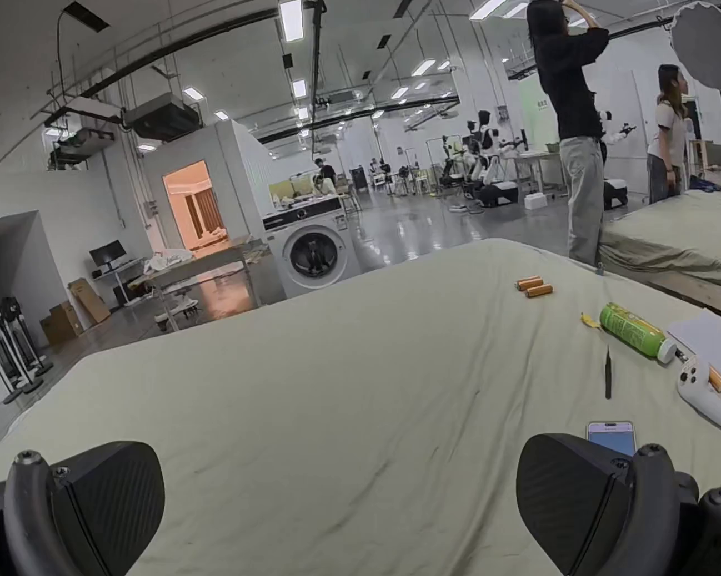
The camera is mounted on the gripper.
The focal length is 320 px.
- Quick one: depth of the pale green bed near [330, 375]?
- The pale green bed near [330, 375] appears at a camera distance of 2.1 feet.
